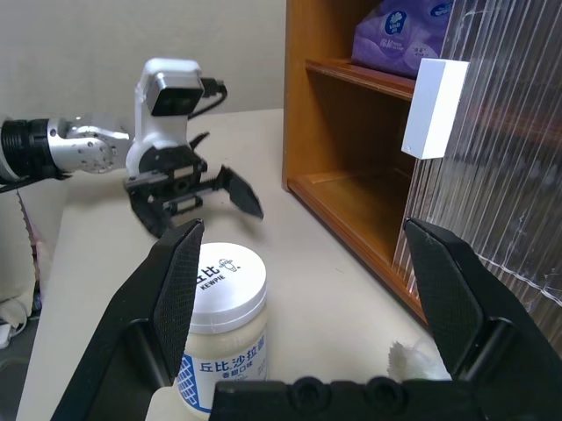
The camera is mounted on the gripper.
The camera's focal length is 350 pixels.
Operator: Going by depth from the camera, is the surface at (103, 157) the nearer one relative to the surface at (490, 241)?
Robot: no
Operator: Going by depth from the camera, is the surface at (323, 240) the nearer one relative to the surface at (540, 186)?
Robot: no
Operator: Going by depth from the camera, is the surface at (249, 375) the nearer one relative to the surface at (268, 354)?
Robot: yes
